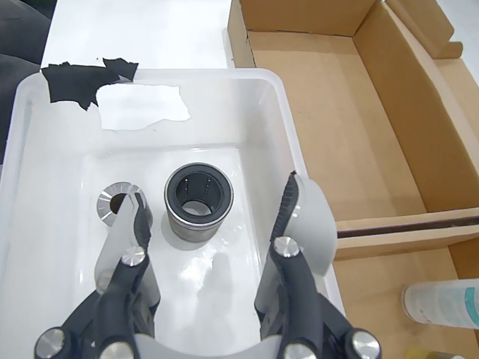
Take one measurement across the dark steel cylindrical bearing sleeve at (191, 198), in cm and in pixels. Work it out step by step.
Real span ≈ 5.1 cm
Opposite edges: (167, 182), (223, 219)
Span in pixels = sqrt((223 - 167)^2 + (219 - 182)^2) = 67 px
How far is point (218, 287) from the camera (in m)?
0.23
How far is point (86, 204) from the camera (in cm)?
24.1
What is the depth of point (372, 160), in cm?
29.9
